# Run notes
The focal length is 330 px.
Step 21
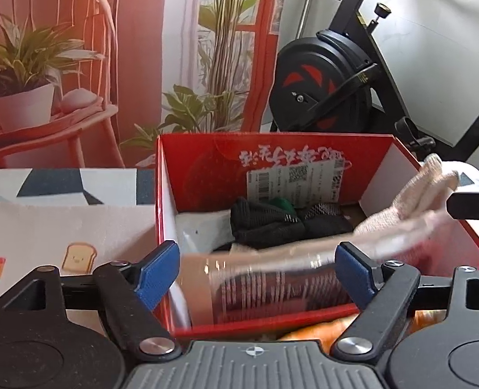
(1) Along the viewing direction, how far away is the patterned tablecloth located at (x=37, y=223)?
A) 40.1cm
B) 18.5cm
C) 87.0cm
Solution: A
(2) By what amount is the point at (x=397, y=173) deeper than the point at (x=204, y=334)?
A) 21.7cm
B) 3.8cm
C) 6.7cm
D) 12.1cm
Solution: A
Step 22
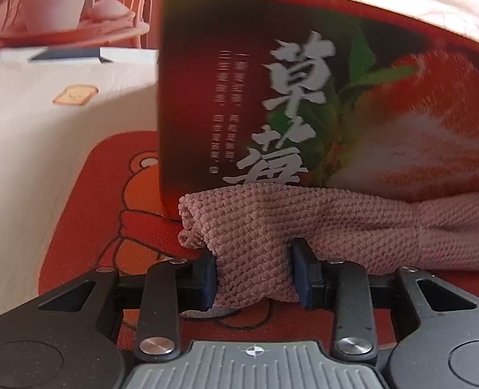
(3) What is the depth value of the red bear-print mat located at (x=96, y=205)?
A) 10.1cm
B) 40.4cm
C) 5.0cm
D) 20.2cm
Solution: D
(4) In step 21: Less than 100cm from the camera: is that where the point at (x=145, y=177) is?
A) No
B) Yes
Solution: B
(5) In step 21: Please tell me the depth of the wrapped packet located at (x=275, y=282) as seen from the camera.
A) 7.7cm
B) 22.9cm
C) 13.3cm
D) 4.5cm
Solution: B
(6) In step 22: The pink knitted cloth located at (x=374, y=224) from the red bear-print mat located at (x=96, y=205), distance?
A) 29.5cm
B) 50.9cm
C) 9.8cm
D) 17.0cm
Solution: D
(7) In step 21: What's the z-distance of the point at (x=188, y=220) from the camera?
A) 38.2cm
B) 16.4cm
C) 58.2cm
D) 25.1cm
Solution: A
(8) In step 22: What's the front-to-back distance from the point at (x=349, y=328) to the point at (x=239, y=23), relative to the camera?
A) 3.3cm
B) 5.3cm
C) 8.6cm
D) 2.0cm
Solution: B
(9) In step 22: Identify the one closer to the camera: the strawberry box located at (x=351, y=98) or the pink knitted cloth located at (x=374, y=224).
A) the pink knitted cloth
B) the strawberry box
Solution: B
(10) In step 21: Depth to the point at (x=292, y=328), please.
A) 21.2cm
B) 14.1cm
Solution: A
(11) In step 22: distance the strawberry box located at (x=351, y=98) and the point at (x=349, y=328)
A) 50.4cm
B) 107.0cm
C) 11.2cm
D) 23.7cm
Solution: C
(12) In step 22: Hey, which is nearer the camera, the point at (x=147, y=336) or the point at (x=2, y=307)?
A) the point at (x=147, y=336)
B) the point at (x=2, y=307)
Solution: A
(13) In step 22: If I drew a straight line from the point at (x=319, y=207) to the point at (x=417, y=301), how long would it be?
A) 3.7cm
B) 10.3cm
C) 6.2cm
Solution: B
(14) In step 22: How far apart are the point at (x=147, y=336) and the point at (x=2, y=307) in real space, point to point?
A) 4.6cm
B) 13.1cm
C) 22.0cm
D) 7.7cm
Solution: B
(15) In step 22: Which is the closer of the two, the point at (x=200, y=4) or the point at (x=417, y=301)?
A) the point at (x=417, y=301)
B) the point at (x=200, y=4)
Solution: A
